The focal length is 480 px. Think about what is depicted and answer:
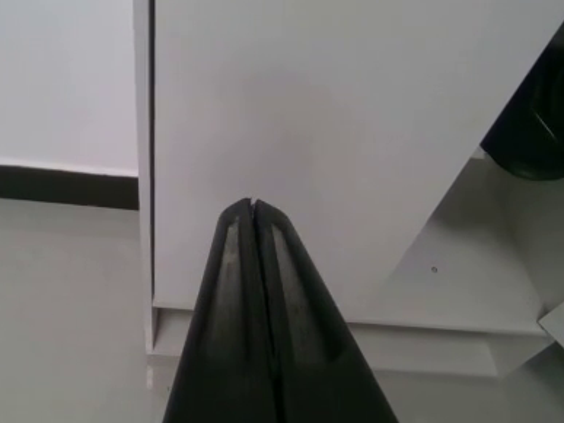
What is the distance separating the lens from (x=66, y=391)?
2.002 ft

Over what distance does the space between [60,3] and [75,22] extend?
0.027 metres

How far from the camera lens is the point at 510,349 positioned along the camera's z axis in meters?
0.765

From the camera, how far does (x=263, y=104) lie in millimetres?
362

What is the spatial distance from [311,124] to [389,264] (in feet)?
0.701

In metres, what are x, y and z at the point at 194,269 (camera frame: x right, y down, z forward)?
(-0.095, 0.061, 0.505)

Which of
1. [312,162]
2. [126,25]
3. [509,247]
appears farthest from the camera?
[509,247]

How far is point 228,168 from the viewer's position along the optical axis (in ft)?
1.331

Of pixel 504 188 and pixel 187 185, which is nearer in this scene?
pixel 187 185

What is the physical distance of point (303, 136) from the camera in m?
0.389

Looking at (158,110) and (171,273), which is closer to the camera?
(158,110)

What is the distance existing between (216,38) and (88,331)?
51.2 cm

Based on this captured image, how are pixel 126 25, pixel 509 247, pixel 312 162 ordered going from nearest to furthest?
pixel 312 162, pixel 126 25, pixel 509 247

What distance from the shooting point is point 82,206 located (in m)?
0.776

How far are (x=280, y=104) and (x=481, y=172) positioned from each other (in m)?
0.562

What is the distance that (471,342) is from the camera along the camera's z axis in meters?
0.802

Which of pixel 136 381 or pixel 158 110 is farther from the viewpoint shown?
pixel 136 381

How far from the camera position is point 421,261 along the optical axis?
707 mm

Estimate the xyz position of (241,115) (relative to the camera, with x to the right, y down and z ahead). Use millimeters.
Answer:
(-33, -73, 368)

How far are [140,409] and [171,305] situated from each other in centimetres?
18.6

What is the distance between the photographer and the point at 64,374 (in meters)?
0.624

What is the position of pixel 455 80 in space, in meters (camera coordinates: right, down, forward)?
(0.121, -0.093, 0.365)

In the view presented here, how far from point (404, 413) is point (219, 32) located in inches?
24.51
